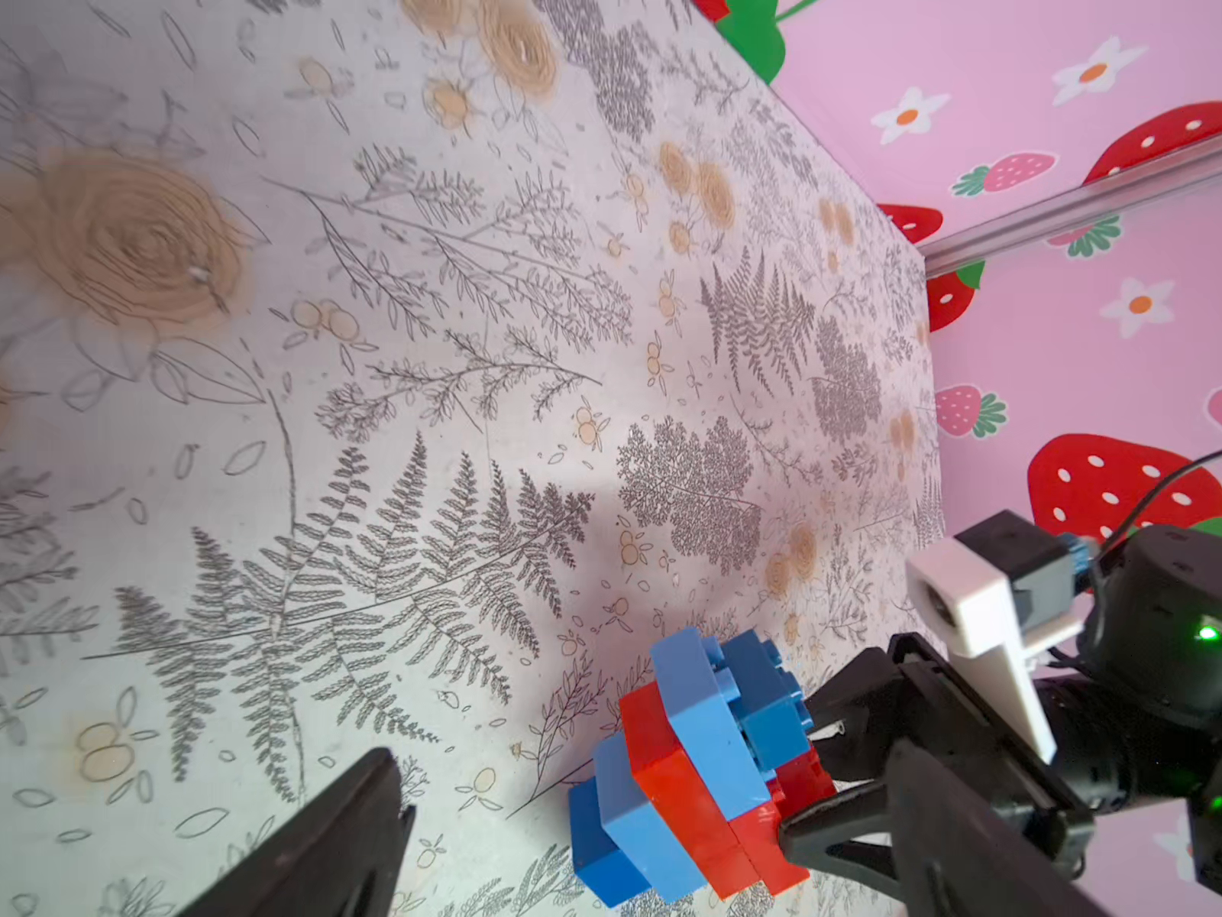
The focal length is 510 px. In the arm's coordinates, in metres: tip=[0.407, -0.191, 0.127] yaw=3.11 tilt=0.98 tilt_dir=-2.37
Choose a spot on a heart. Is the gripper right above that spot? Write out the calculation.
Heart: at (693, 762)
Spot straight below the gripper: (406, 679)
Gap right in the picture: about 0.071 m
Gap up in the picture: about -0.027 m
Picture right, in the arm's axes = (cos(yaw), sin(yaw)) = (cos(3.11), sin(3.11)) = (-1.000, 0.032)
Picture up, in the arm's axes = (-sin(yaw), cos(yaw)) = (-0.032, -1.000)
Move = gap right * picture right + gap up * picture up = 0.071 * (-1.000, 0.032) + (-0.027) * (-0.032, -1.000) = (-0.070, 0.029) m
New position = tip + move = (0.407, -0.191) + (-0.070, 0.029) = (0.337, -0.162) m
Distance to move = sqrt((-0.070)^2 + 0.029^2) = 0.076 m
Lined up (within 0.02 m)? 0.076 >= 0.02, so no
